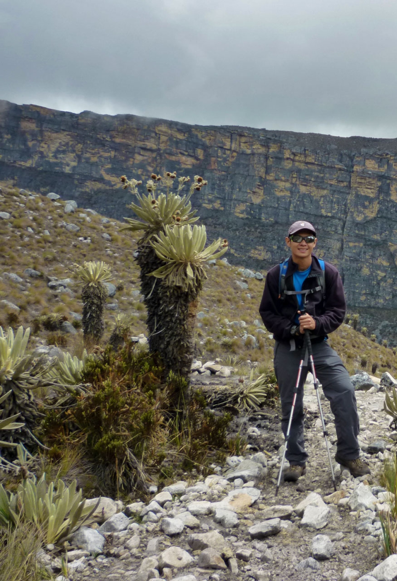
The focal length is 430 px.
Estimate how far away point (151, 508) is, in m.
3.145
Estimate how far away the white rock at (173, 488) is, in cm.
350.6
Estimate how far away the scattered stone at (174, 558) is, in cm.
243.4
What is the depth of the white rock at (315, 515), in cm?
278.1
